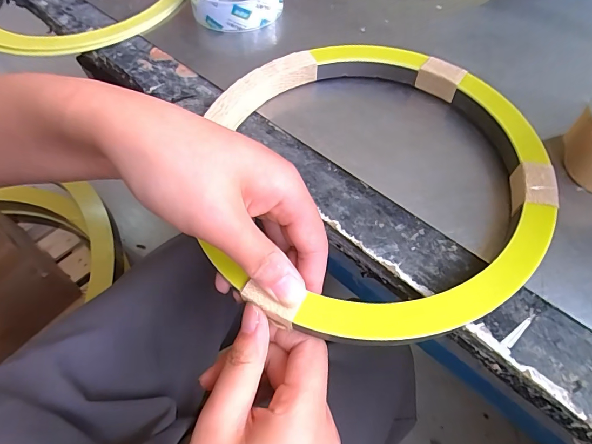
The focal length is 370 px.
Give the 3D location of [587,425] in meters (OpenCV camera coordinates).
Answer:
(0.134, 0.094, 0.169)

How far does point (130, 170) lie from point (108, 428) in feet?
0.96

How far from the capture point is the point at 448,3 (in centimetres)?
36.3

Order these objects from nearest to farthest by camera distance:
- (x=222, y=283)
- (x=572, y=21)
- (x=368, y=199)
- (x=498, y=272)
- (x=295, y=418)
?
(x=295, y=418) < (x=498, y=272) < (x=222, y=283) < (x=368, y=199) < (x=572, y=21)

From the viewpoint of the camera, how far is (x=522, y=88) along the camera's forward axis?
11.96 inches

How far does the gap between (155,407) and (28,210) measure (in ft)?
2.61

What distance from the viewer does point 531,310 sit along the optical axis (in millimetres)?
198

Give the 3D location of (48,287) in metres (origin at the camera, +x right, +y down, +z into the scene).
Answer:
(-0.512, 0.136, 0.758)

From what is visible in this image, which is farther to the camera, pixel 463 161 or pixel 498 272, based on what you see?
pixel 463 161

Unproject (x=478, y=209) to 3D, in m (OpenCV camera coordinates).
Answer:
(0.116, -0.008, 0.233)

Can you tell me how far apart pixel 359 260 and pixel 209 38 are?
0.25 meters

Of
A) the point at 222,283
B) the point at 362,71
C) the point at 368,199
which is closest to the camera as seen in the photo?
the point at 222,283

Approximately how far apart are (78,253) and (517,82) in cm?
99.1

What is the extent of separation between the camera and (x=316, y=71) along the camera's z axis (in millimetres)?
288

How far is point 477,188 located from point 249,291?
6.43 inches

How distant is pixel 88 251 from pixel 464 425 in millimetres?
988

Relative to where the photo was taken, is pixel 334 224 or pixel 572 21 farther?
pixel 572 21

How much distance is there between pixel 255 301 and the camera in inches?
7.37

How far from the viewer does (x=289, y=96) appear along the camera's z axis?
11.58 inches

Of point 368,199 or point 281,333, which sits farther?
point 368,199

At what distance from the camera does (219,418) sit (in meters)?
0.17

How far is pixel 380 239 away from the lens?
223mm

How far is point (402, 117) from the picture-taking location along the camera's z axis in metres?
0.28
